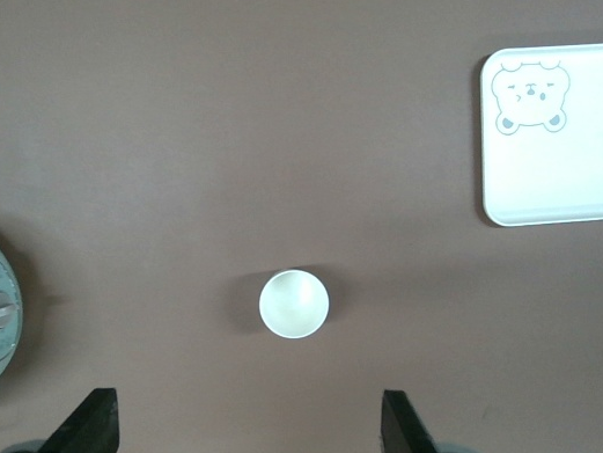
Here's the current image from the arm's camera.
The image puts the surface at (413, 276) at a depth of 593 millimeters.
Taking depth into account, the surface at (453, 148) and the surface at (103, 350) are 520 millimeters apart.
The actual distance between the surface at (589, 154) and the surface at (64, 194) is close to 676 millimeters.
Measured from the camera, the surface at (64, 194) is 545 millimeters away.
